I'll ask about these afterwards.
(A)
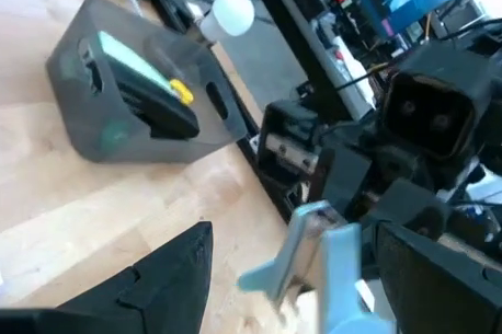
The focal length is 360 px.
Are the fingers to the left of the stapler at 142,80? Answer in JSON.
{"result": false}
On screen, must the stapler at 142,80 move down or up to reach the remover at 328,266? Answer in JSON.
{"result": "down"}
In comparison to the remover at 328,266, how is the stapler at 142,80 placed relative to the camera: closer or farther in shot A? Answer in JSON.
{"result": "farther"}
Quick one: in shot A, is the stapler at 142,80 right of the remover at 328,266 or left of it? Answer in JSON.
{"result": "left"}
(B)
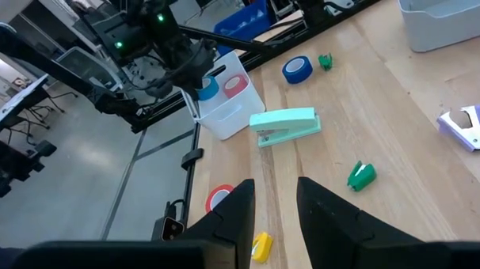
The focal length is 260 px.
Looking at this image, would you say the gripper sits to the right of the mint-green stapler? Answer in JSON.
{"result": false}
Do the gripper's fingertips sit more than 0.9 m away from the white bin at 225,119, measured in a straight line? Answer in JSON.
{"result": false}
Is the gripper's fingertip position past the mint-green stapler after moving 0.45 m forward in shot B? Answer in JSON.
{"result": true}
